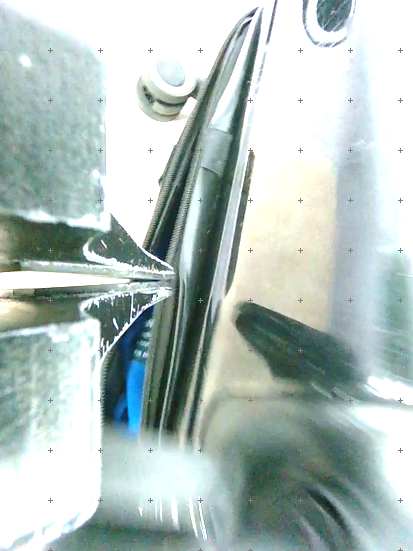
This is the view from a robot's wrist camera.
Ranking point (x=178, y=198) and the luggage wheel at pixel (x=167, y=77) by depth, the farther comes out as the luggage wheel at pixel (x=167, y=77).
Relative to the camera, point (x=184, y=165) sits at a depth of 22.3 cm.
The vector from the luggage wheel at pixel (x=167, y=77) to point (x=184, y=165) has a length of 15.6 cm.
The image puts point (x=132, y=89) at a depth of 36.0 cm.
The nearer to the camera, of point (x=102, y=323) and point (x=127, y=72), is point (x=102, y=323).
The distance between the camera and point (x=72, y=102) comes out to 3.3 cm.
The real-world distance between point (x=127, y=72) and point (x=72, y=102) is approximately 39.4 cm.
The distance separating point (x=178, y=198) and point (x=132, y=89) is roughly 21.8 cm.
